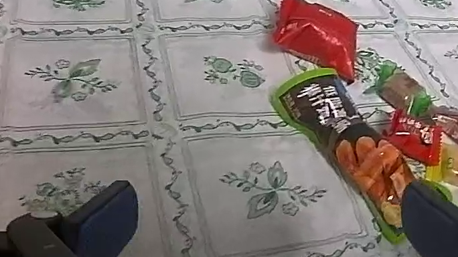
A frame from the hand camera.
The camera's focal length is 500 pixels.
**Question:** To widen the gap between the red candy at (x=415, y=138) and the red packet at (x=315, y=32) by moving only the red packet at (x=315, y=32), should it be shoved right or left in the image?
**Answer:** left

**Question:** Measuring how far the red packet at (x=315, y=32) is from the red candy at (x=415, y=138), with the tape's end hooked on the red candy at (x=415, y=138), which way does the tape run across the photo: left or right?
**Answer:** left

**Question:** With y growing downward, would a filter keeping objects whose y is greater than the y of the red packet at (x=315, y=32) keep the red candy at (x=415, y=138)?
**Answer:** yes

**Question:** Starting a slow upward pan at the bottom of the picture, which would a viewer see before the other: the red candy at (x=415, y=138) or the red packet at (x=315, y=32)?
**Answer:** the red candy

